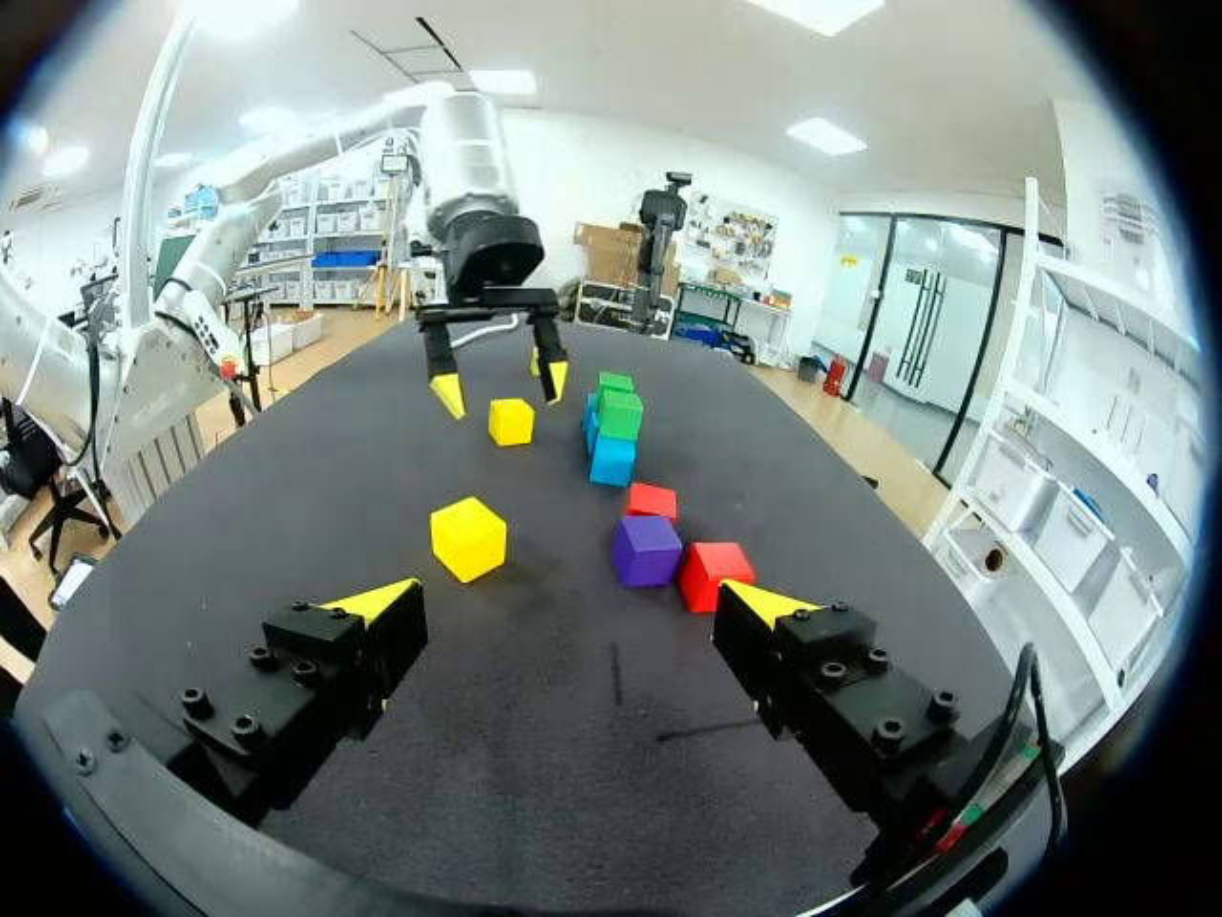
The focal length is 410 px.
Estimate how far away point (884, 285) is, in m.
3.324
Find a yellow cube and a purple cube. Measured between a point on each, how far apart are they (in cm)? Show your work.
Yellow cube: at (468, 533), depth ≈ 19.7 cm
Purple cube: at (646, 549), depth ≈ 21.0 cm
Gap in the image plane ≈ 9.3 cm
Depth gap = 21.0 - 19.7 = 1.3 cm
Total distance = √(gap in the image plane² + depth gap²) = √(9.3² + 1.3²) = 9.4 cm
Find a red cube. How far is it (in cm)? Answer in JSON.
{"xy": [711, 564], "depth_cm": 20.6}
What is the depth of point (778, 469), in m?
0.392
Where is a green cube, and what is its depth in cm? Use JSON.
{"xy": [621, 411], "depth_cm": 30.7}
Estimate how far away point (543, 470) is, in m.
0.319
